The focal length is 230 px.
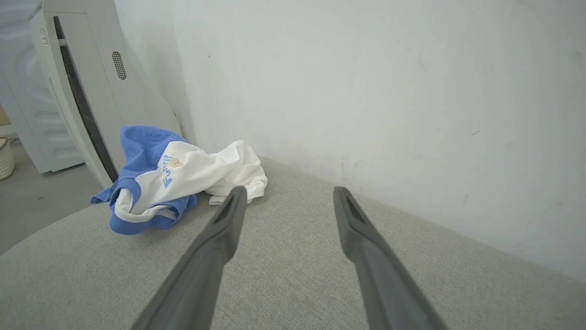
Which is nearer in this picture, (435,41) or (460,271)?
(460,271)

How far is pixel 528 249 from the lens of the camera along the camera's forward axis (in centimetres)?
39.3

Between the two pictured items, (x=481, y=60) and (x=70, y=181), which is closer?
(x=481, y=60)

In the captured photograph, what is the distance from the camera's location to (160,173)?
339mm

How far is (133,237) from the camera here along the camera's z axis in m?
0.302

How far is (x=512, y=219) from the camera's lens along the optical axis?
1.291 feet

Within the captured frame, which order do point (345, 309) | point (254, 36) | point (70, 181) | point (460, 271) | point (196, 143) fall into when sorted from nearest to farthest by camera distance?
point (345, 309)
point (460, 271)
point (254, 36)
point (196, 143)
point (70, 181)

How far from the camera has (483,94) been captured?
0.362m

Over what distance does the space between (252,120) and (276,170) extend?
12.23 inches

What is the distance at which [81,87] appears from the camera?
0.680 metres

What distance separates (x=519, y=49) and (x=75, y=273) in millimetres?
666

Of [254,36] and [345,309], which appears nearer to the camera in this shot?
[345,309]

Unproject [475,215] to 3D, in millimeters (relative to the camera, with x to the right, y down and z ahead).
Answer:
(349, 63, 430)

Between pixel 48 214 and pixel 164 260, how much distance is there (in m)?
1.273

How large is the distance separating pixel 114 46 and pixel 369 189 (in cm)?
90.3

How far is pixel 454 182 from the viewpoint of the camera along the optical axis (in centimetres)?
43.4

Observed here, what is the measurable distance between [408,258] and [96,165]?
1.017 m

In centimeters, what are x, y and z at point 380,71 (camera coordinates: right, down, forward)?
(17.1, -22.0, 44.8)

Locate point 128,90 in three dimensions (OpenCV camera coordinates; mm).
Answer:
(-584, -322, 779)

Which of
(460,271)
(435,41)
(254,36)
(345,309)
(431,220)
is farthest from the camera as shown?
(254,36)

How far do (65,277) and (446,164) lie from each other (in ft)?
1.991

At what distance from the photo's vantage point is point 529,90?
32.5 centimetres

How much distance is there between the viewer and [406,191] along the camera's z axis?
19.67 inches
